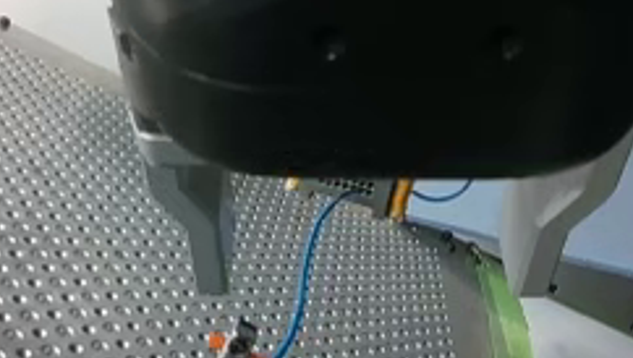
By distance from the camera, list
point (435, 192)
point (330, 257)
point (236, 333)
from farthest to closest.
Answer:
1. point (435, 192)
2. point (330, 257)
3. point (236, 333)

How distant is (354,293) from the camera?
621 millimetres

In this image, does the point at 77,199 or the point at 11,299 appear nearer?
the point at 11,299

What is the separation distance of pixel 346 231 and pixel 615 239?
34.0 cm

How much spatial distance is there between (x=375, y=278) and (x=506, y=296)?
16.9 cm

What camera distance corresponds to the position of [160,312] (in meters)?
0.482

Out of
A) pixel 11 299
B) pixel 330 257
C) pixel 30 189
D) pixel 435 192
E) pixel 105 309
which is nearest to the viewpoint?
pixel 11 299

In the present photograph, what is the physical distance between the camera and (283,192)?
2.444 feet

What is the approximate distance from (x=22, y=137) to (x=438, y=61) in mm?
572

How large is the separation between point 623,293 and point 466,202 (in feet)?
1.860

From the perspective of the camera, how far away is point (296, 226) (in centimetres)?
69.0

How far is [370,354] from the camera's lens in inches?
21.59

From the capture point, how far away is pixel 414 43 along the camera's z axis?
0.081m

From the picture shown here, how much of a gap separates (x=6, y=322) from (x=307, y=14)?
1.237 ft

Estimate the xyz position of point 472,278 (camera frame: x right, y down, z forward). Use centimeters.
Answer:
(15.2, 9.7, 77.1)

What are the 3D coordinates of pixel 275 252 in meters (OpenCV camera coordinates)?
(-0.032, 0.058, 0.624)

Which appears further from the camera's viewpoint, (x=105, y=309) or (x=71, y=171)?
(x=71, y=171)

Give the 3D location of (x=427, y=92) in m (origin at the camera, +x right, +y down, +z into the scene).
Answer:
(0.012, -0.009, 0.085)

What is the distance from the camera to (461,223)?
2.723 ft

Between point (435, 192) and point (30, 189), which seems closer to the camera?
point (30, 189)

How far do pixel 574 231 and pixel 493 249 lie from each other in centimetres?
10.0

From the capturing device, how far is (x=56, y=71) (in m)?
0.752

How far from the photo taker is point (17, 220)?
49.7 centimetres
